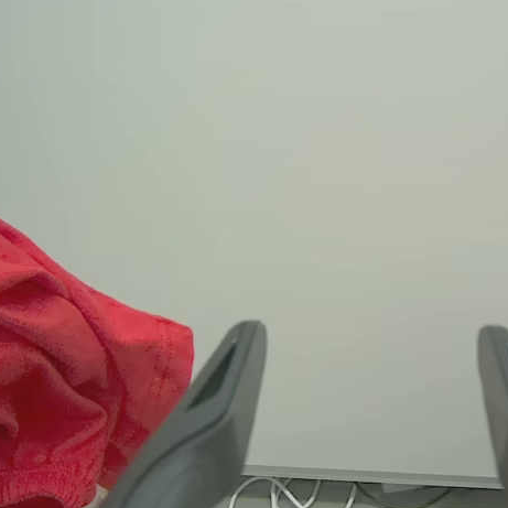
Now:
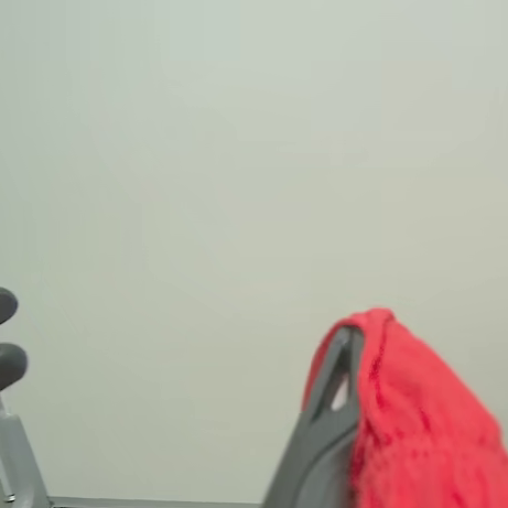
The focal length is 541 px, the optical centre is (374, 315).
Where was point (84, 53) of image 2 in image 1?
[60, 2]
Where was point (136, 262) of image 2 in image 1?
[101, 217]
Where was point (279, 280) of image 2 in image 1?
[244, 244]
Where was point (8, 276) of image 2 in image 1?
out of view
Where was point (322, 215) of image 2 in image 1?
[290, 183]
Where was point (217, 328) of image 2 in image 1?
[180, 288]
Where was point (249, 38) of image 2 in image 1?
[229, 2]
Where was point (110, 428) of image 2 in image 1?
hidden
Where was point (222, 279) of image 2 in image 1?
[187, 239]
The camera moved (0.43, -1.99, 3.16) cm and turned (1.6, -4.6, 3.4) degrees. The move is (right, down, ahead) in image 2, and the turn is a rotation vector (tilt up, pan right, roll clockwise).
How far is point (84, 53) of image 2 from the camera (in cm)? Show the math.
Match in image 1: (60, 2)
Lens distortion: too large to triangulate
Estimated depth ≈ 64.2 cm
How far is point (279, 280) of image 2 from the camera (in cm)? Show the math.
Match in image 1: (244, 244)
Lens distortion: small
Without the rotation = (244, 244) rotated by (-1.6, 4.6, -3.4) degrees = (286, 267)
Parallax in y = 267 - 280 = -13 px
Pixels from centre = 267 - 315 = -48 px
Depth = (focal length * move down - pixels from centre * move ahead) / parallax = (541 * (-1.99) - (-48) * 3.16) / (-13) = (-1076.59 - (-151.68)) / (-13) = -924.91 / (-13) = 71.1 cm
